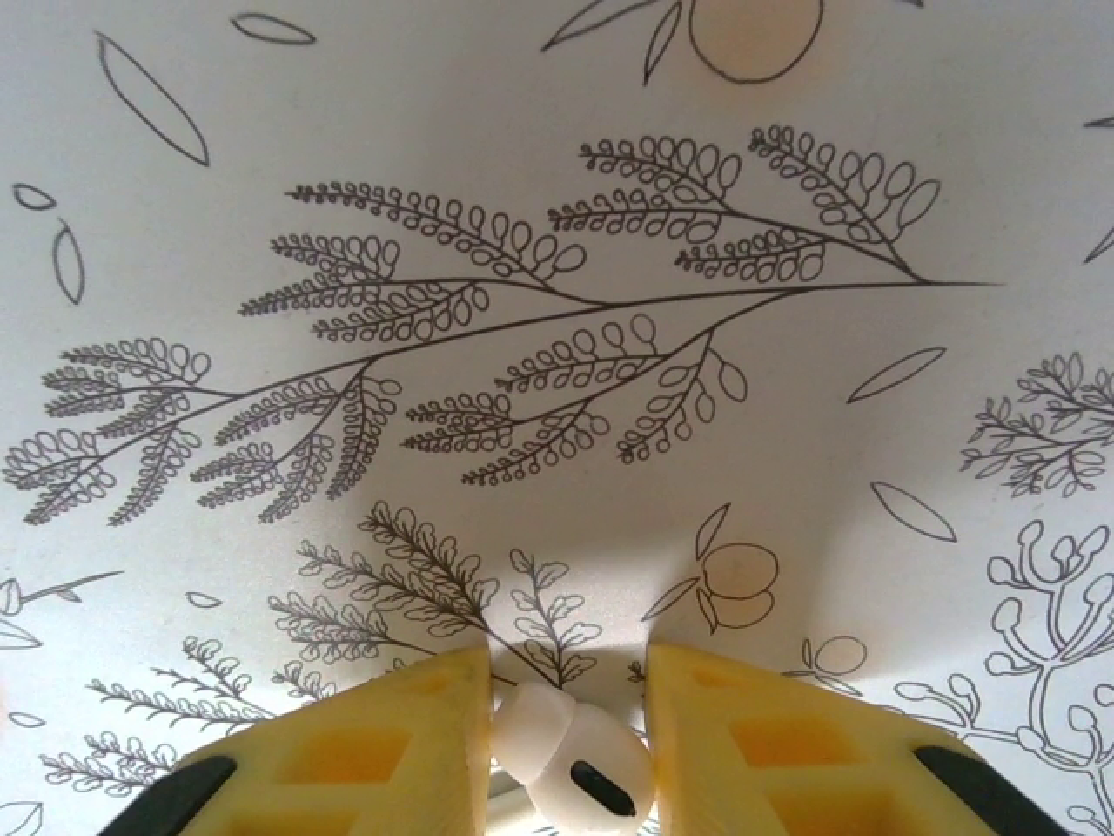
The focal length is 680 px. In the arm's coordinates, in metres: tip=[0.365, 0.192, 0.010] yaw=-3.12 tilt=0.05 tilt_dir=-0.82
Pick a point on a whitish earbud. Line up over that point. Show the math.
Whitish earbud: at (585, 779)
Where the gripper would land: (570, 676)
Error right in the image ≈ 0.002 m
Error up in the image ≈ -0.005 m
Image right, in the arm's axes = (cos(yaw), sin(yaw)) = (cos(-3.12), sin(-3.12)) = (-1.000, -0.022)
Image up, in the arm's axes = (-sin(yaw), cos(yaw)) = (0.022, -1.000)
Move = error right × image right + error up × image up = 0.002 × (-1.000, -0.022) + (-0.005) × (0.022, -1.000) = (-0.002, 0.005) m
New position = tip + move = (0.365, 0.192) + (-0.002, 0.005) = (0.363, 0.197) m
Length of the move = √((-0.002)² + 0.005²) = 0.005 m
Lined up to begin with (within 0.02 m)? 0.005 < 0.02, so yes
